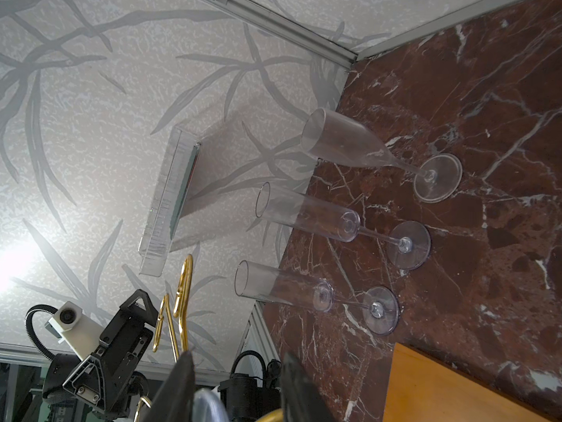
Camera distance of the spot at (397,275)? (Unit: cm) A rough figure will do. 45
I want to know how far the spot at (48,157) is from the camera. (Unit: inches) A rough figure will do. 23
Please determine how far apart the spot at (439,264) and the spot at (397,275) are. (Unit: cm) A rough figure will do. 6
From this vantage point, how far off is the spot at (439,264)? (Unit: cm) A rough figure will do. 40
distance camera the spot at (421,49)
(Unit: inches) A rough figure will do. 21
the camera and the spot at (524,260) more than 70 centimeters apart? no
